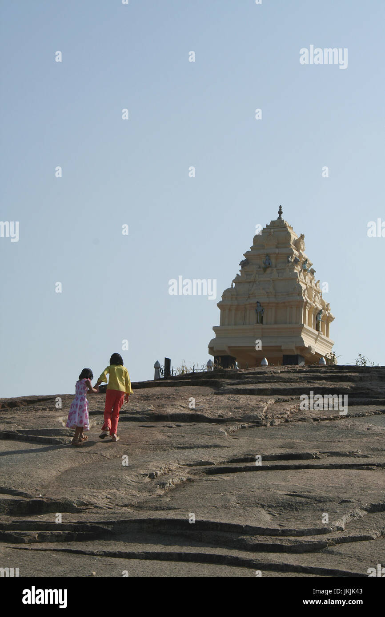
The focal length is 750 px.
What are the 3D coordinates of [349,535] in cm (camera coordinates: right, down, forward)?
(160, 232, 760)

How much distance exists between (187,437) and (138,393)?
4644 millimetres

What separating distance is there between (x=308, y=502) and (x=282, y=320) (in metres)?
27.3

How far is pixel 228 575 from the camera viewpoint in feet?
22.2

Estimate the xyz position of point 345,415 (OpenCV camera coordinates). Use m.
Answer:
(2.82, 1.98, 13.75)

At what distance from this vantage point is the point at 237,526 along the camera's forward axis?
7750 mm

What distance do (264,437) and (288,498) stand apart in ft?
11.7

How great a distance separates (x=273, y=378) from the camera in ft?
55.8

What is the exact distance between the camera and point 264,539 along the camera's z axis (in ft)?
24.7

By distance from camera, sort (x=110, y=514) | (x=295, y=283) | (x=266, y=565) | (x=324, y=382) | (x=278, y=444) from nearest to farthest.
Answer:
(x=266, y=565)
(x=110, y=514)
(x=278, y=444)
(x=324, y=382)
(x=295, y=283)

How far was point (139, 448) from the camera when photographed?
438 inches

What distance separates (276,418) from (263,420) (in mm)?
358

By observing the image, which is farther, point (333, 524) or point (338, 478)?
point (338, 478)

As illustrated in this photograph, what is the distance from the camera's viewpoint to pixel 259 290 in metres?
36.4

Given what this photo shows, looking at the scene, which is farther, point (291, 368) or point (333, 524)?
point (291, 368)

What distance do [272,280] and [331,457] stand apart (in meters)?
26.4

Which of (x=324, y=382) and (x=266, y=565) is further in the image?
(x=324, y=382)

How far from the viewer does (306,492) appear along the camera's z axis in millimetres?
8688

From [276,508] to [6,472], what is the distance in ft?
11.8

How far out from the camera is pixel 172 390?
1638cm

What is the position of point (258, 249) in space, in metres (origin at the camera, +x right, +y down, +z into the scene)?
(3.39, -3.02, 38.25)

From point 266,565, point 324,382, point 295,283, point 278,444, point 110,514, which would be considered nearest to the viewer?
point 266,565

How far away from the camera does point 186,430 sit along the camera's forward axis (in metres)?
12.5
